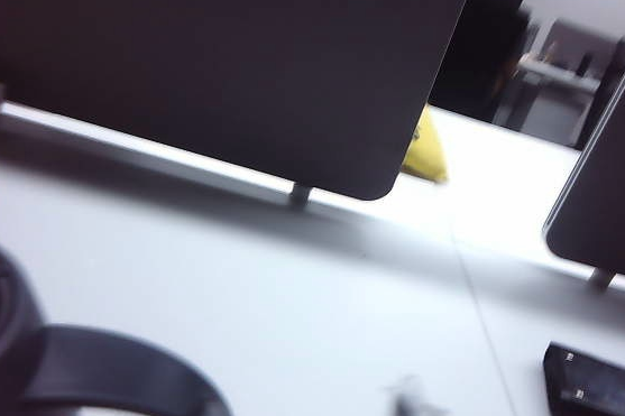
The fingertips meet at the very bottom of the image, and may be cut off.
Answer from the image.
Robot, how far are your fingertips from the black case seen at (615, 407)? Answer in cm. -> ~38.9 centimetres
